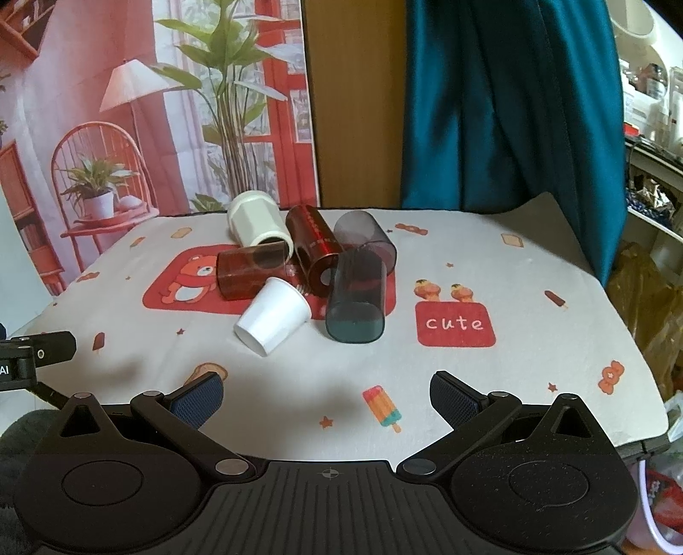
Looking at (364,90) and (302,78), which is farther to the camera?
(302,78)

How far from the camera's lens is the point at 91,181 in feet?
2.495

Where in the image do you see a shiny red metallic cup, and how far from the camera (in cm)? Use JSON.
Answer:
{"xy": [314, 246], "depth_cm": 40.9}

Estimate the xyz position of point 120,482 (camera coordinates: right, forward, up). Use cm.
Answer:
(-3.9, 4.4, -3.5)

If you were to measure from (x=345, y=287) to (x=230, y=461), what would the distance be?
274mm

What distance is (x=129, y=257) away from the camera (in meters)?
0.557

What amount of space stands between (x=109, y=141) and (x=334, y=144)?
26.12 inches

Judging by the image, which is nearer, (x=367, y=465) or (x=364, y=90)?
(x=367, y=465)

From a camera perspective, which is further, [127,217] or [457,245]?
[127,217]

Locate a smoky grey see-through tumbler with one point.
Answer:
(357, 305)

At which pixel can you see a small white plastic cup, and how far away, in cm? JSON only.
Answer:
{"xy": [273, 316], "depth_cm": 31.9}

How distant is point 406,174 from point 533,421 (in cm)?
58.8

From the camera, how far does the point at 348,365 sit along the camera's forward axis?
0.322m

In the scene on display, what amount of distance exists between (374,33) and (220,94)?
418 mm

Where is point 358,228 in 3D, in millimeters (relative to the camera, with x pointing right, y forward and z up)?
(43, 428, 94)

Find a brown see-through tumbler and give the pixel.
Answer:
[250,273]

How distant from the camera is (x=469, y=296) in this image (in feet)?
1.279

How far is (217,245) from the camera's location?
0.550 m

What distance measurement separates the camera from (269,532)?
39mm

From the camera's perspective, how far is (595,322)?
32.1cm

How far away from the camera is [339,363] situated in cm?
32.4

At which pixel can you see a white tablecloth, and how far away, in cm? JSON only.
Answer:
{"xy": [491, 273], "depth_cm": 42.4}

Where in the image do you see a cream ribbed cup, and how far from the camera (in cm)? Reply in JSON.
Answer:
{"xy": [256, 224], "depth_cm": 44.1}
